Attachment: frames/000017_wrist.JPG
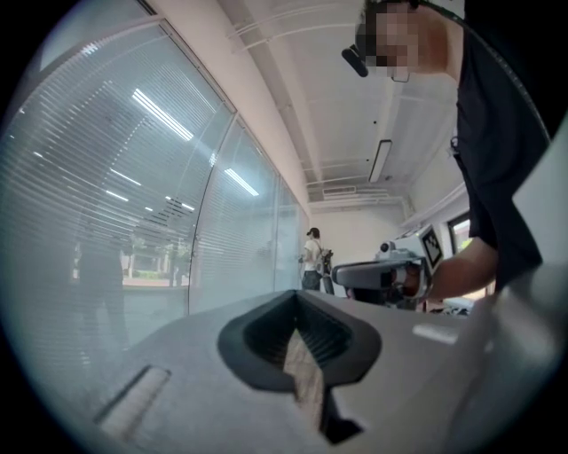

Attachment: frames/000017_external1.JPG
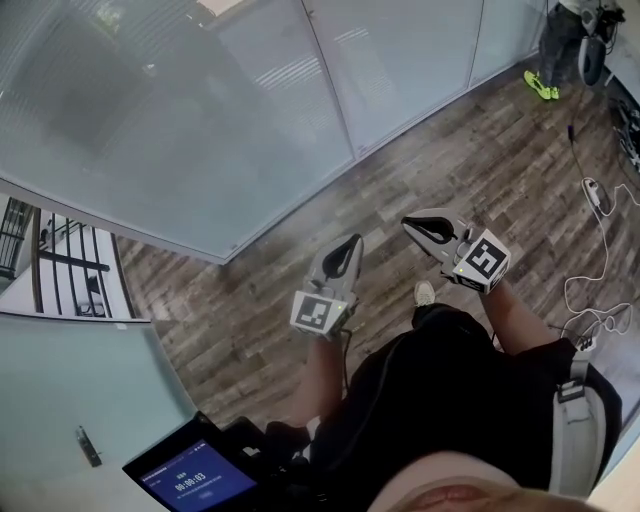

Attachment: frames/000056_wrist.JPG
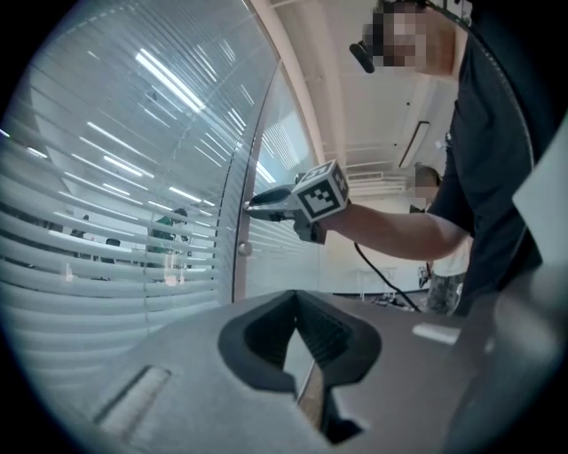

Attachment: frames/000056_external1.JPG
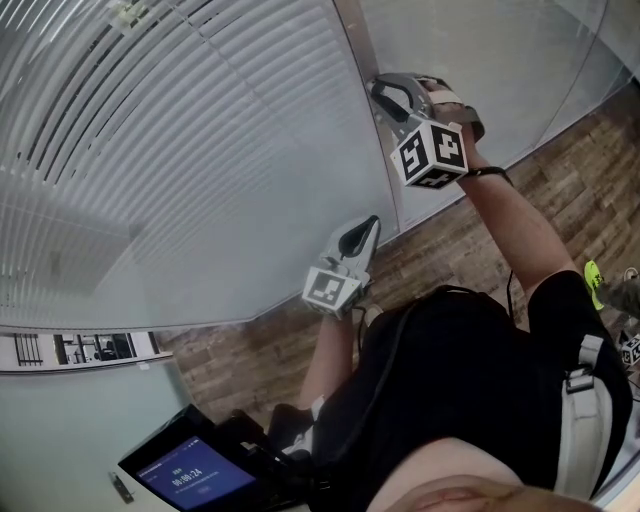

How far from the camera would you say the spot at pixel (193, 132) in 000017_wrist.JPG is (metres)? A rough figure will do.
0.6m

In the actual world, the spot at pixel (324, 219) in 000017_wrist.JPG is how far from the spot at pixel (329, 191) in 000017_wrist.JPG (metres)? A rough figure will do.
0.8m

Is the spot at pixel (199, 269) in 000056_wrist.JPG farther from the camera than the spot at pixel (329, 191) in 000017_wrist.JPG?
no

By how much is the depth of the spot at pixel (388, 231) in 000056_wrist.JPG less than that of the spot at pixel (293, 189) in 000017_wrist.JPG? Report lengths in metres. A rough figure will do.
2.2m

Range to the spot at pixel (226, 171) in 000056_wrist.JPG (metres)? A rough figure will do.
0.3m

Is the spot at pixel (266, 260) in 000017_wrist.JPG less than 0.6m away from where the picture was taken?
no

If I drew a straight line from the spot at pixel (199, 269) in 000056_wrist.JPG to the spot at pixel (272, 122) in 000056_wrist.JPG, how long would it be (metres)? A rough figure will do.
0.6m

